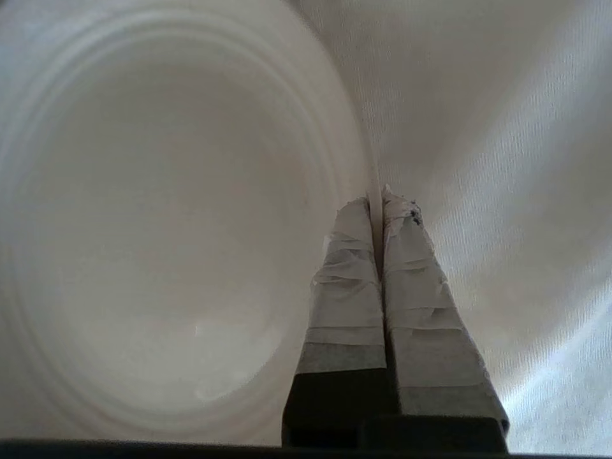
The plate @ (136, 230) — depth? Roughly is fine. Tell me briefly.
About 19cm.
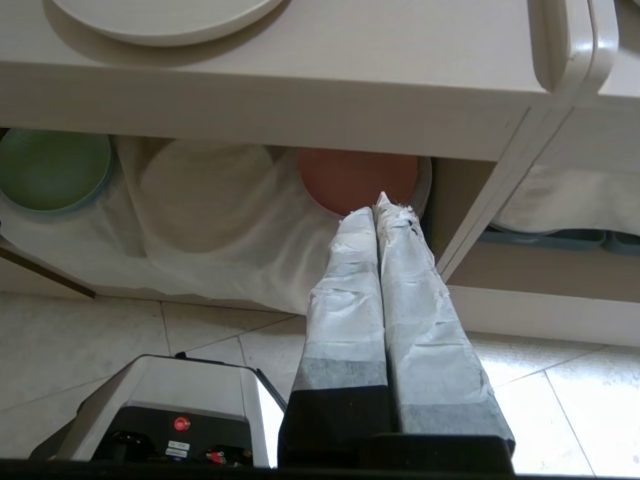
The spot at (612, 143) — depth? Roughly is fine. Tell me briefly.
About 32cm.
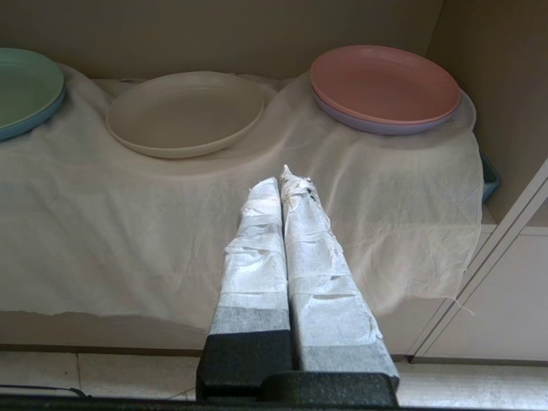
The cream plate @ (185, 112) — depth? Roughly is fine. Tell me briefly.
About 49cm.
